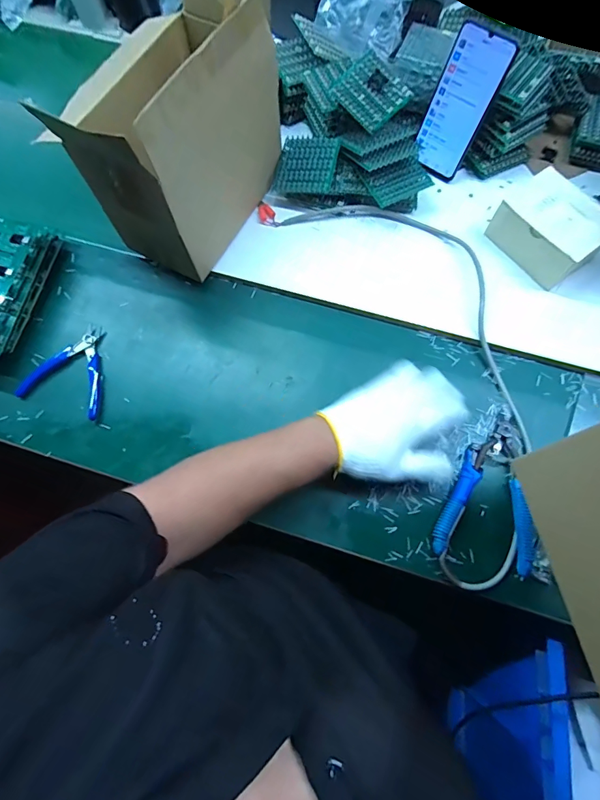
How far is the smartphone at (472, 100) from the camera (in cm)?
55.5
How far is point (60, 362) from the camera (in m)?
0.54
